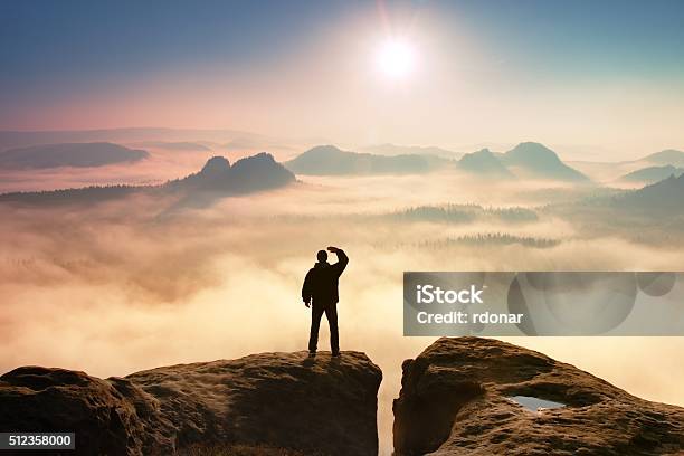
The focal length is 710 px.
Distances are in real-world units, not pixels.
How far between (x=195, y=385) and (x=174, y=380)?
63 centimetres

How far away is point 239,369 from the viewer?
2150 cm

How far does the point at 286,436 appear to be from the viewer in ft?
64.1

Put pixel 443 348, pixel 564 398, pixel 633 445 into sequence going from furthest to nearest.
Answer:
pixel 443 348, pixel 564 398, pixel 633 445

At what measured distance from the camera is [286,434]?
19.6 m

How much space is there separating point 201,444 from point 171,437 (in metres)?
0.81

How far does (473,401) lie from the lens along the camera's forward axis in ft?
60.7

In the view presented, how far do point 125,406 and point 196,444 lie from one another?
2.09 metres

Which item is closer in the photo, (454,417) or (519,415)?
(519,415)

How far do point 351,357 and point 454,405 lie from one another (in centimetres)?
463

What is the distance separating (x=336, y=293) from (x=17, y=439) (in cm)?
1033

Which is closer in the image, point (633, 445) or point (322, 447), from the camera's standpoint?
point (633, 445)

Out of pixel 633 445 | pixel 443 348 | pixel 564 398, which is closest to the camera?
pixel 633 445

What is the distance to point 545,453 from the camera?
44.6 feet

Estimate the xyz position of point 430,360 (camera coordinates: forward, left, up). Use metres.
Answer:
(21.88, -2.75, -4.09)

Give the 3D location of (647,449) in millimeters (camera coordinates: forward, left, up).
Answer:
(14492, -6261, -4544)

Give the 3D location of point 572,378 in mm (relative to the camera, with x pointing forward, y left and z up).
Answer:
(19172, -6253, -4073)

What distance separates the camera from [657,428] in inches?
604

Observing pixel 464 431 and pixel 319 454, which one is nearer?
pixel 464 431

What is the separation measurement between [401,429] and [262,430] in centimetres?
518

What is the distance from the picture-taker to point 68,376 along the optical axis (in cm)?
1605

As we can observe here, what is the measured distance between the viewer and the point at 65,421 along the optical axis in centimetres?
1497

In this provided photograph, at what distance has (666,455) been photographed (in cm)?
1413
